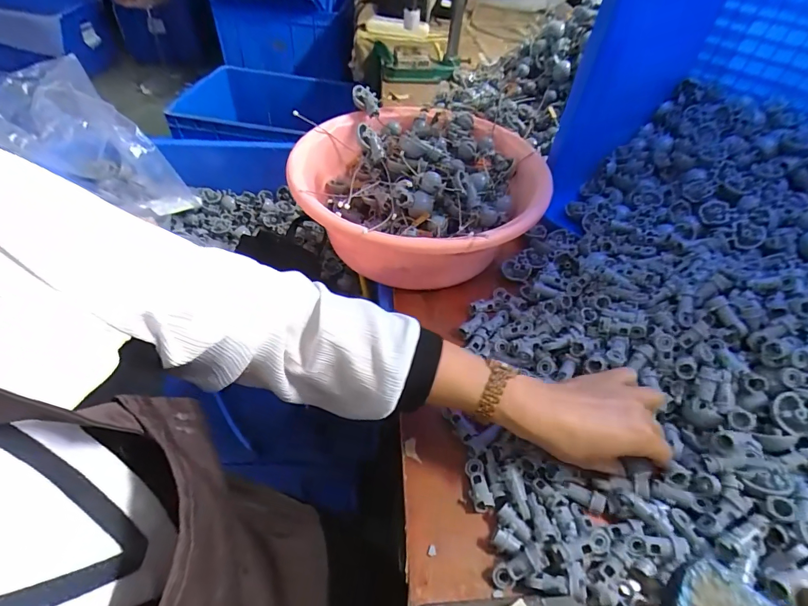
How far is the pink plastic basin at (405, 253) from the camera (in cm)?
54.3
